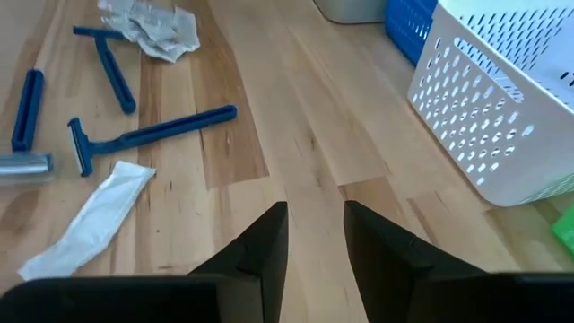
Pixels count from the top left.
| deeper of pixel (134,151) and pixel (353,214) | pixel (134,151) |
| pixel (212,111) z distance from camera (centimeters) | 22.6 |
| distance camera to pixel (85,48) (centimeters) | 27.7 |
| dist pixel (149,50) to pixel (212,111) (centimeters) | 10.1 |
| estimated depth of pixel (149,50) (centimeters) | 26.4 |
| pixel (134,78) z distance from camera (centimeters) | 25.6 |
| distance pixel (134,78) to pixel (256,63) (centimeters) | 11.1 |
